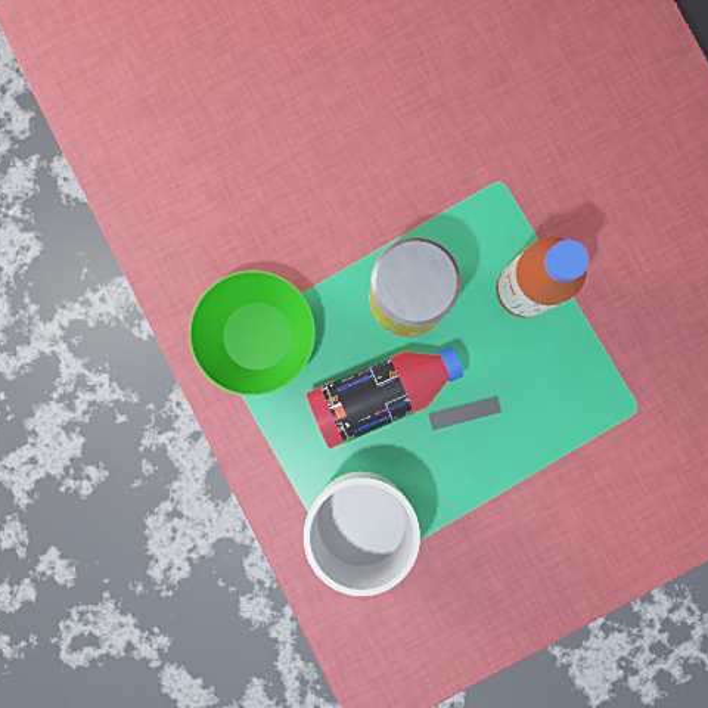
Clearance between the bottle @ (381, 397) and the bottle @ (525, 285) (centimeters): 6.6
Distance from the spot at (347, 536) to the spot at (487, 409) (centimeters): 17.7
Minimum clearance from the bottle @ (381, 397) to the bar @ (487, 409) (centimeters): 1.5
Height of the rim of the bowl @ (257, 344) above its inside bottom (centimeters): 3.4
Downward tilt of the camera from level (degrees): 86
